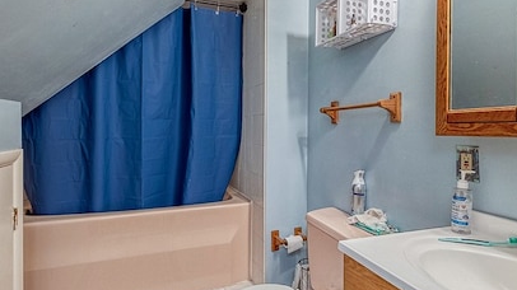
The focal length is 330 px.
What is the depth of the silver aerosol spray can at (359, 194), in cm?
147.2
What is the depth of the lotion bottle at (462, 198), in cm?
97.9
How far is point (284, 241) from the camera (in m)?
1.96
